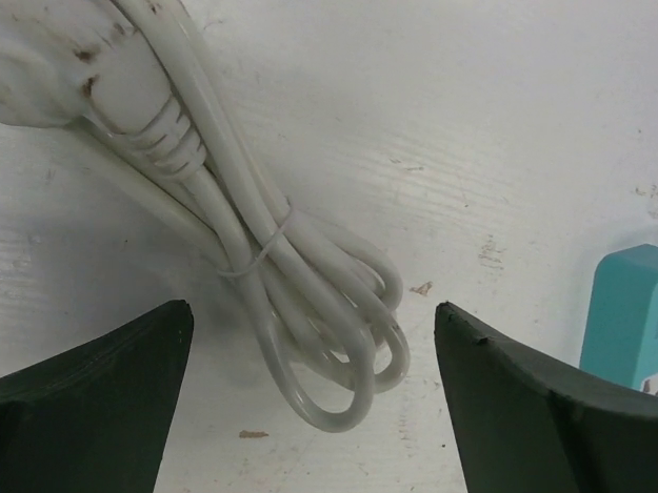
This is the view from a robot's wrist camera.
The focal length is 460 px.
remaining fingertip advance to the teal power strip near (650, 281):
2.1 in.
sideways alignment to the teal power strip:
6.5 in right.
